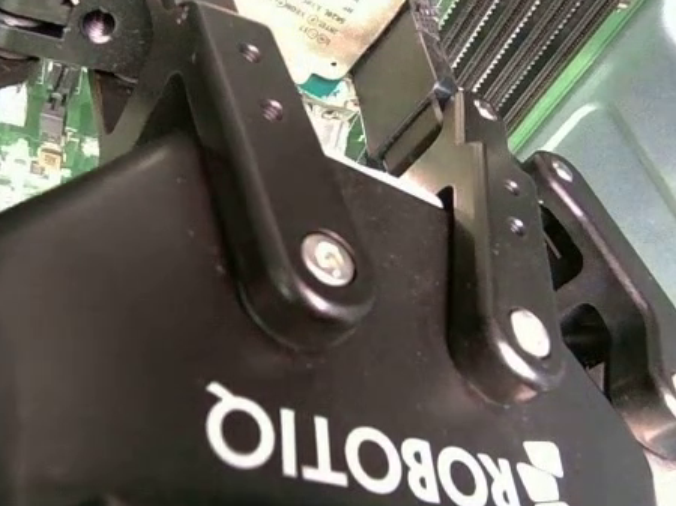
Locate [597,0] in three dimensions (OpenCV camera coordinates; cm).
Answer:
(6.6, -6.5, 15.6)

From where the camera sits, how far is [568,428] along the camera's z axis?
3.21 inches

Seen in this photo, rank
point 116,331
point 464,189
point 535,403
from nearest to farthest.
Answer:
point 116,331 → point 535,403 → point 464,189

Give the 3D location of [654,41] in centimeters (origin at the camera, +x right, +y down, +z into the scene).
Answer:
(8.0, -5.4, 15.5)

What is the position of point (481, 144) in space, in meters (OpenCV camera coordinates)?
(0.027, -0.020, 0.113)

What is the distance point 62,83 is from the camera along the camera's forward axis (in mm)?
153

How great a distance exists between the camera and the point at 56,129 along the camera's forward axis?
0.574 feet

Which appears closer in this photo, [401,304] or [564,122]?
[401,304]

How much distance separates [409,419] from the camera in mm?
69

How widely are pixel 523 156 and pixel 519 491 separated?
0.140 meters

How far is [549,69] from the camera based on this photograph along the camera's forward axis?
0.170m

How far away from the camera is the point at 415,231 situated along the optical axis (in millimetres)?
93

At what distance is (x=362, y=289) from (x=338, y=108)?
0.112 meters

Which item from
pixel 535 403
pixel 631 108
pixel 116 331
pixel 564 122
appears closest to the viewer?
pixel 116 331

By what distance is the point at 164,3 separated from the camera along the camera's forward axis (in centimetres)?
10.2

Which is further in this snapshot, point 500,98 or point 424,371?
point 500,98

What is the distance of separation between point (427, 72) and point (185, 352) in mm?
98

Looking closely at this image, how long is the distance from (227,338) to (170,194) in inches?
0.81

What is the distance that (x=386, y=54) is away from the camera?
0.141 m

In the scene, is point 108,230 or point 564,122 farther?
point 564,122

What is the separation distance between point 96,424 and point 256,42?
0.208 feet

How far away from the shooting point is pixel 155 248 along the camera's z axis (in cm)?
6.6

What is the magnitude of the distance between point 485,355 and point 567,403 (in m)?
0.017
